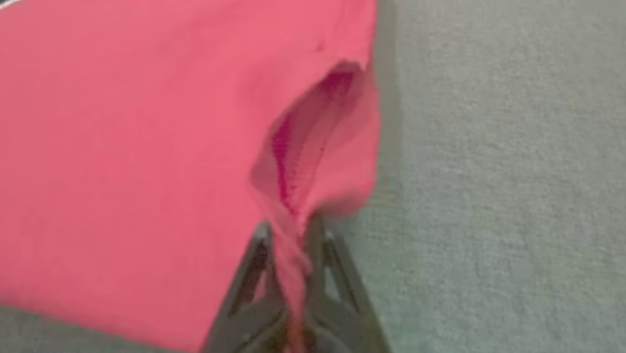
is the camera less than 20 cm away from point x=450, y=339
Yes.
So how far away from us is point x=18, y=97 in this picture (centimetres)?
It's roughly 16.5 cm from the lens.
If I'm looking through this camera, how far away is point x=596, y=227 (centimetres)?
The camera is 20.5 cm from point x=596, y=227.
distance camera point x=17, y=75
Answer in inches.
Maybe 6.7 in.
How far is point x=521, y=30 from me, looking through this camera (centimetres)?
The camera is 27.2 cm from point x=521, y=30.
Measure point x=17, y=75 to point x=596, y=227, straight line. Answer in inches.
About 8.3 in, straight-line.
